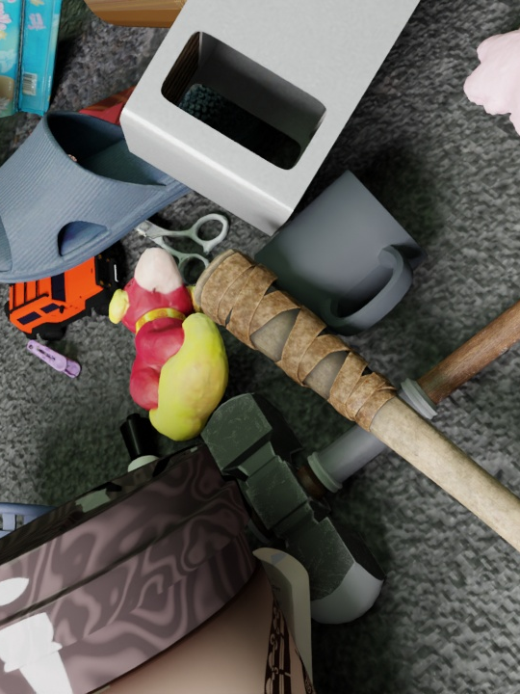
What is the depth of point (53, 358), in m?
0.70
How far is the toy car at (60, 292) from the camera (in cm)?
70.2
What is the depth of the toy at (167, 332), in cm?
60.6
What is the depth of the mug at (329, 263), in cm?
52.7
